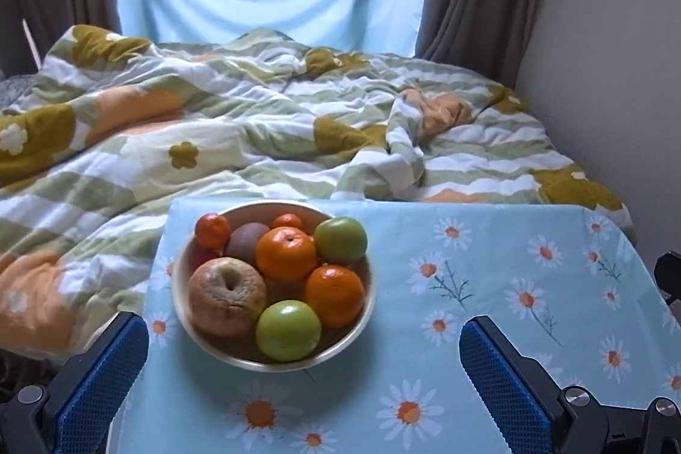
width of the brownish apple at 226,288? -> 2.6 inches
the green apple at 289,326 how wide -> 2.1 inches
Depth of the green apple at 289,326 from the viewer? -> 11.6 inches
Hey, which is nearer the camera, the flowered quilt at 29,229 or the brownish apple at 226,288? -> the brownish apple
